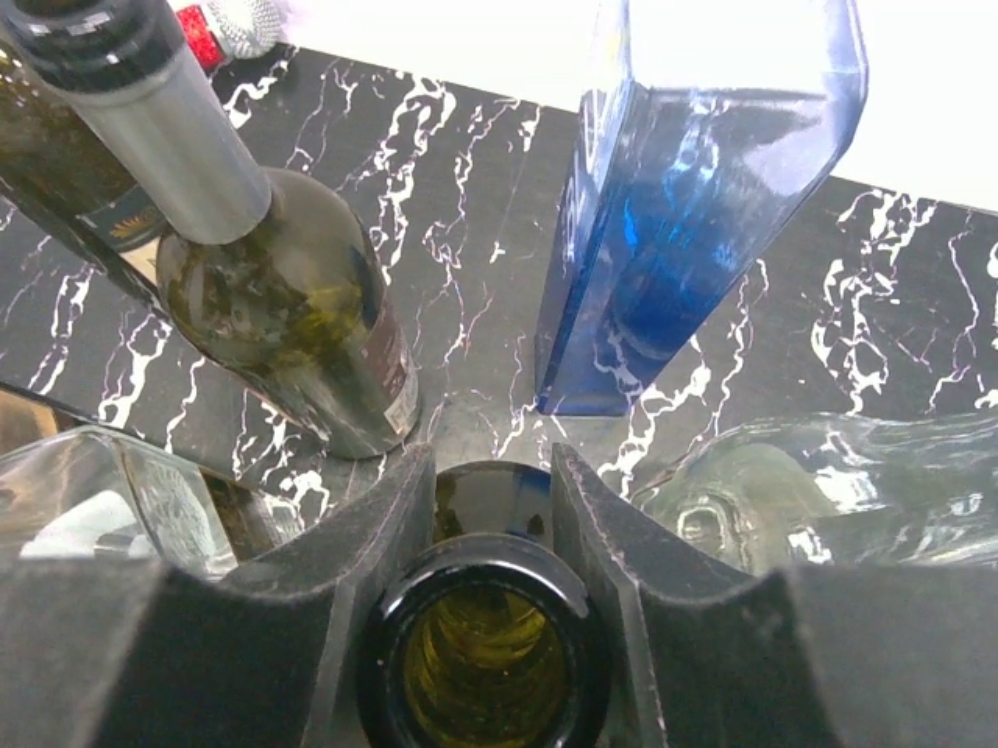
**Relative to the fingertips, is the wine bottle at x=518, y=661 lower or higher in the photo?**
Lower.

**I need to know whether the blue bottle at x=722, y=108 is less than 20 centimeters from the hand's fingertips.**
Yes.

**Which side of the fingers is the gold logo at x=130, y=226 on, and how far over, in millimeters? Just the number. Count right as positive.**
-167

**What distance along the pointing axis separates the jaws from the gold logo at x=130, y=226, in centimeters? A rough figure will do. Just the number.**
15

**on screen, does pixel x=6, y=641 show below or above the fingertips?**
Below.

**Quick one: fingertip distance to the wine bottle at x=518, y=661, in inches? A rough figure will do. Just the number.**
2

